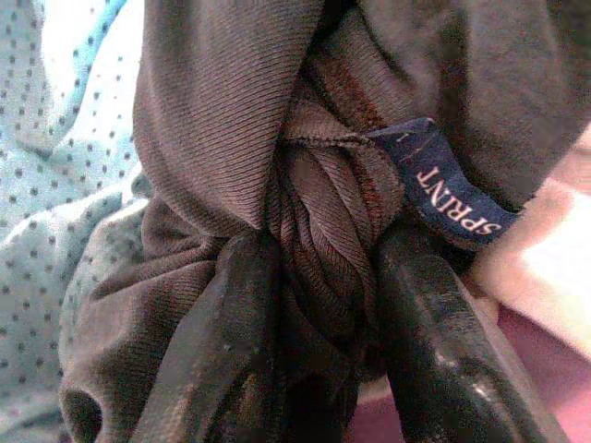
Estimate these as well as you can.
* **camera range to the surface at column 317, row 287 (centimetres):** 8.7
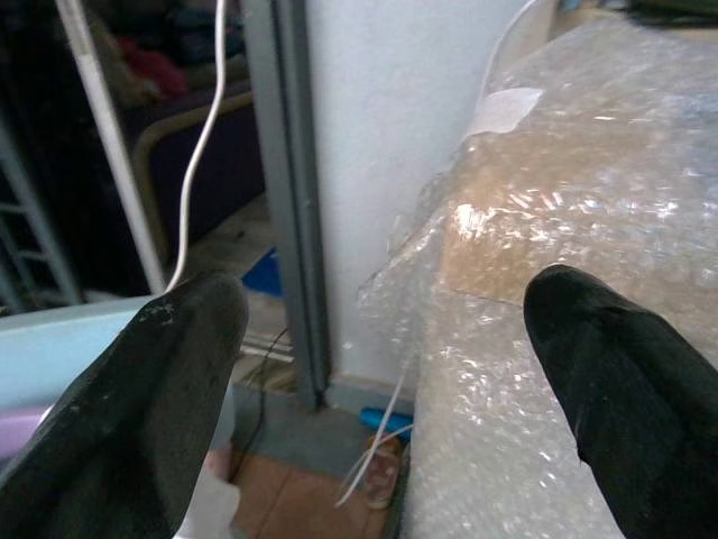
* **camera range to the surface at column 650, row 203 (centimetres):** 16.2
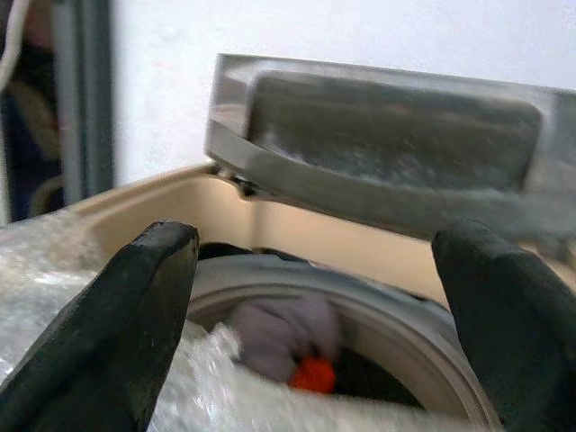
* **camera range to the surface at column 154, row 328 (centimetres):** 7.1
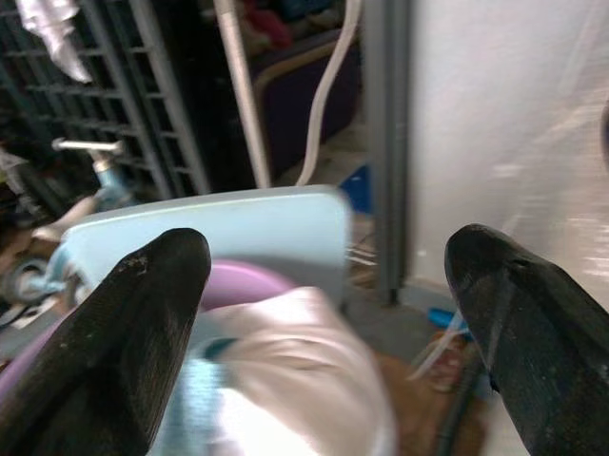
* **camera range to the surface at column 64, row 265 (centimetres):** 118.7
